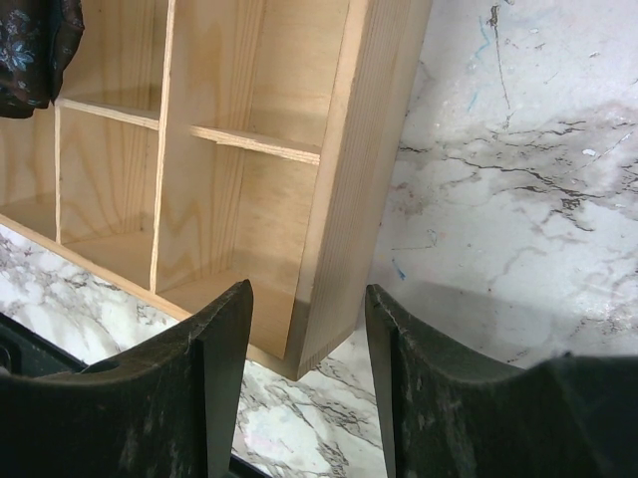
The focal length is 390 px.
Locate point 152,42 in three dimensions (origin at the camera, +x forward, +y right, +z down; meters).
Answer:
(0.209, -0.092, -0.108)

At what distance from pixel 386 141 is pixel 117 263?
14.4cm

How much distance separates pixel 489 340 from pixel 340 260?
0.233 ft

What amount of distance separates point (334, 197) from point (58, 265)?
28.7 centimetres

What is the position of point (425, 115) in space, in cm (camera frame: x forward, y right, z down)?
(15.6, 4.1, -5.1)

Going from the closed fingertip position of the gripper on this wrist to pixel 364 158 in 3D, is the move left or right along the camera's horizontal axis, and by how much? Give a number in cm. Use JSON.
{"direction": "right", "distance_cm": 2.1}

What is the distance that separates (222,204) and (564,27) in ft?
0.507

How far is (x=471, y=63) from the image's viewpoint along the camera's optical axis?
0.145 m

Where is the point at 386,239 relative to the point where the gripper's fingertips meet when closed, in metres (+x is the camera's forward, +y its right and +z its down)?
(0.024, 0.034, -0.021)

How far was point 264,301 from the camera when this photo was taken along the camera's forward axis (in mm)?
186

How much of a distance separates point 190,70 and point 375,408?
6.82 inches

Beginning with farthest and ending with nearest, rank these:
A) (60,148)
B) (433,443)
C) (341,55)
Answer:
(60,148), (341,55), (433,443)

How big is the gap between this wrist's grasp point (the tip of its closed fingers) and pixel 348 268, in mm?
20

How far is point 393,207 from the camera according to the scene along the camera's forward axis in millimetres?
169

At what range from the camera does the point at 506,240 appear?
5.87 inches

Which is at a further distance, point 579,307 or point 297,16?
point 297,16

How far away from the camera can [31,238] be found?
218 millimetres

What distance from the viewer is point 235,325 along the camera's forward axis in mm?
122

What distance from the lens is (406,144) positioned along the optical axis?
0.530 feet

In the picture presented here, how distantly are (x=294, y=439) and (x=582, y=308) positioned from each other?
16.1 centimetres

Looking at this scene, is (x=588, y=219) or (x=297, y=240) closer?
(x=588, y=219)

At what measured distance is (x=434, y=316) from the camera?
168mm

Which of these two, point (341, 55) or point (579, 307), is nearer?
point (341, 55)

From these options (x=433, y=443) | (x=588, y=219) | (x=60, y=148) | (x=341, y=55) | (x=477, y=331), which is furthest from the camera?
(x=60, y=148)

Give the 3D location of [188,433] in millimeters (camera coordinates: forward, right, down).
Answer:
(81, -28, 40)

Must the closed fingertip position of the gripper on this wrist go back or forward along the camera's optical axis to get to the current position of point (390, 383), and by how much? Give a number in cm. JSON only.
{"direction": "back", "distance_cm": 5.6}

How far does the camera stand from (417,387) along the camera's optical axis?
0.068 metres
